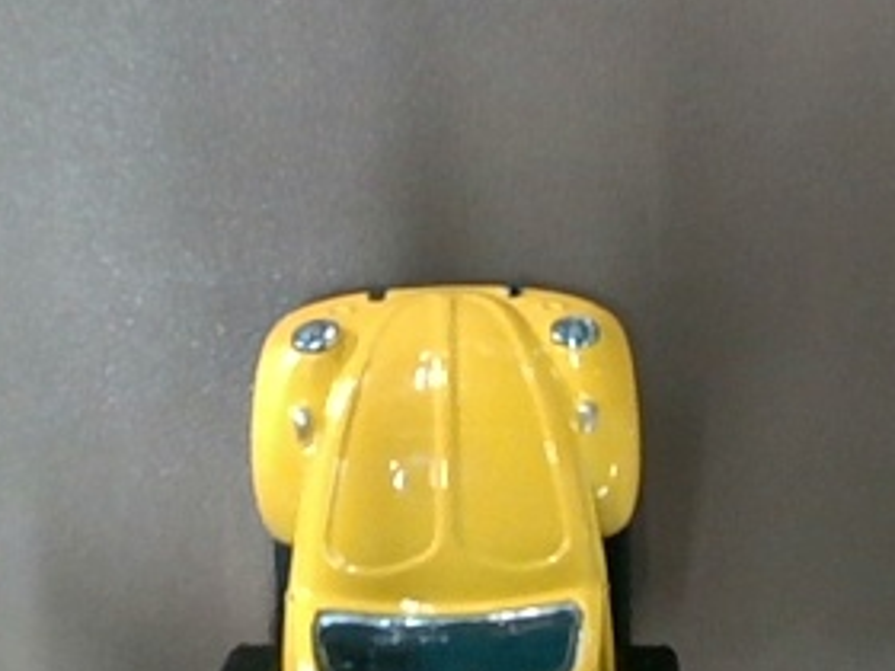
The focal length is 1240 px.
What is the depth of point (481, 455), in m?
0.145
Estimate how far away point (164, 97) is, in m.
0.165
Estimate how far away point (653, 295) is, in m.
0.170
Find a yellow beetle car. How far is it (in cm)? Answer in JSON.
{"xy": [442, 429], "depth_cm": 14.6}
